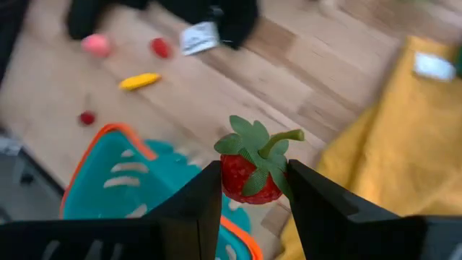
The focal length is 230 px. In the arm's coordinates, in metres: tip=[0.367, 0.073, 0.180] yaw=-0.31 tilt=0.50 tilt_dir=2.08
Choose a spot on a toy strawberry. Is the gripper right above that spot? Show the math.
Toy strawberry: pixel (253, 173)
Going straight down, the gripper lands at: (257, 170)
Error right in the image ≈ 0.002 m
Error up in the image ≈ 0.002 m
Image right, in the arm's axes = (cos(yaw), sin(yaw)) = (cos(-0.31), sin(-0.31)) = (0.952, -0.305)
Image up, in the arm's axes = (-sin(yaw), cos(yaw)) = (0.305, 0.952)
Move = error right × image right + error up × image up = 0.002 × (0.952, -0.305) + 0.002 × (0.305, 0.952) = (0.003, 0.001) m
Target = tip + move = (0.367, 0.073) + (0.003, 0.001) = (0.370, 0.074) m
Distance to move = √(0.003² + 0.001²) = 0.003 m
Lined up (within 0.02 m)? 0.003 < 0.02, so yes
